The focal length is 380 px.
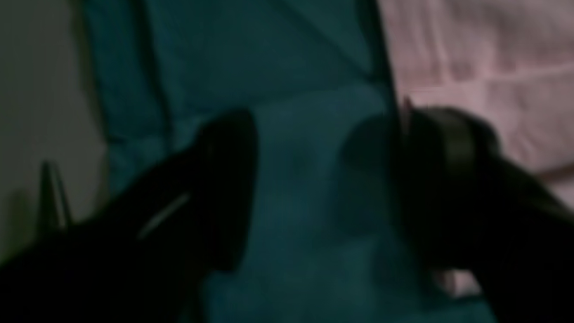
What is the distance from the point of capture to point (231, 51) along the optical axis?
0.19 m

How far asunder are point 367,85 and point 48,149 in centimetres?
15.8

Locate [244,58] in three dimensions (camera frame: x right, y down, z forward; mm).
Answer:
(-19, -49, 189)

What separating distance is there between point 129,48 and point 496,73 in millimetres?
176

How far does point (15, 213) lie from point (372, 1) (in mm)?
201

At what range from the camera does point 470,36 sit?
0.555 ft

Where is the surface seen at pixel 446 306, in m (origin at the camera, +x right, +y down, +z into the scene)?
(0.075, 0.069, 0.170)

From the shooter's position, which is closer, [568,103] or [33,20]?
[568,103]

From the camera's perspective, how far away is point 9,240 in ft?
0.67

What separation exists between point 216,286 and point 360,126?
0.10 meters

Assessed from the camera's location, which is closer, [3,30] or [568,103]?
[568,103]

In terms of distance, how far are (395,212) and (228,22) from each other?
121 mm

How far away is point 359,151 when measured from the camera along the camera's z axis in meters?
0.18

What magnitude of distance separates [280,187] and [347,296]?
6.1 cm

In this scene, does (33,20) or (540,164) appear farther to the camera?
(33,20)

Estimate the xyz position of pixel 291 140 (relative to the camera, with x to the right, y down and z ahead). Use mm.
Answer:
(3, -10, 184)

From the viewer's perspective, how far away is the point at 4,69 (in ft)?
0.69

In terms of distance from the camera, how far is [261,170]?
0.19 meters

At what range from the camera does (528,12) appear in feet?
0.54

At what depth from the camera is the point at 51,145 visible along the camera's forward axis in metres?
0.20

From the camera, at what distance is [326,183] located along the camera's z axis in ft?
0.59
